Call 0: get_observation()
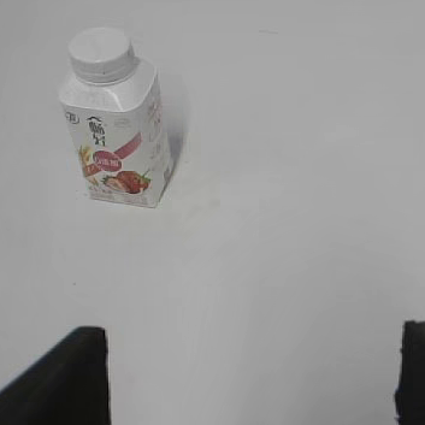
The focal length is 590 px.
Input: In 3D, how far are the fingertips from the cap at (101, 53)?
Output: 11.6 inches.
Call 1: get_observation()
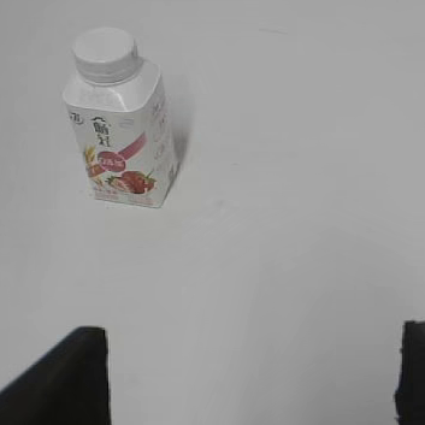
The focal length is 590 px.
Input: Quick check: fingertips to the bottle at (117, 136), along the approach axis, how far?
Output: 11.1 inches.
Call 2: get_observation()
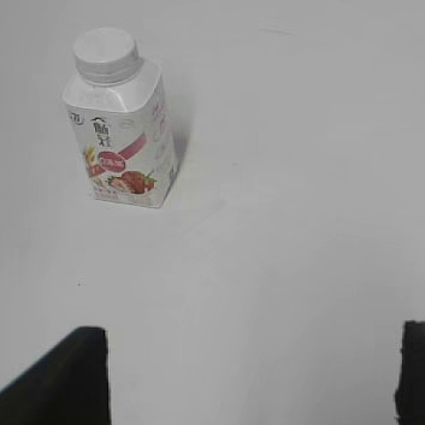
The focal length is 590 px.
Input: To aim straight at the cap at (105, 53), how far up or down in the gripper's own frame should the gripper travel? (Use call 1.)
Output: Up: 1.2 inches.
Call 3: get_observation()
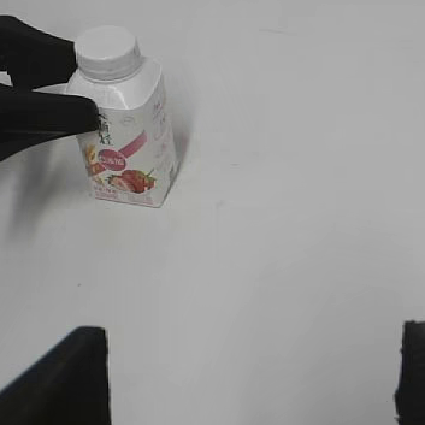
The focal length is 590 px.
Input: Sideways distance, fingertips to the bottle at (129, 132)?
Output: Left: 3.0 inches.
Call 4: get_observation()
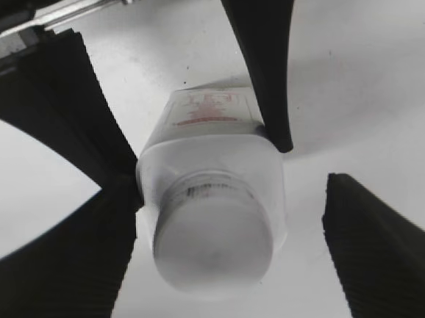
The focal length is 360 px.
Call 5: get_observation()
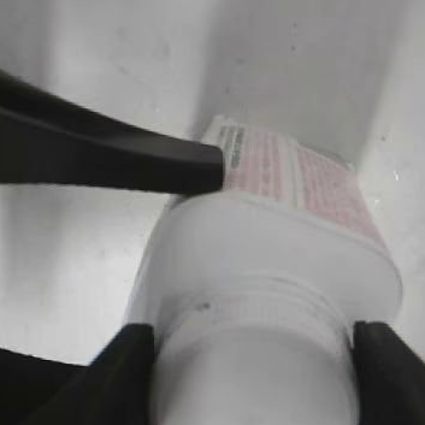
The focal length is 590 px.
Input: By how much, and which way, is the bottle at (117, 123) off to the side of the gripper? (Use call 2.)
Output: Left: 3.3 inches.
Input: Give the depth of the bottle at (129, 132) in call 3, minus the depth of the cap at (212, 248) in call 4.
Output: 10.7 inches.
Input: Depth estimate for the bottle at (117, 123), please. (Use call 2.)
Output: 14.8 inches.
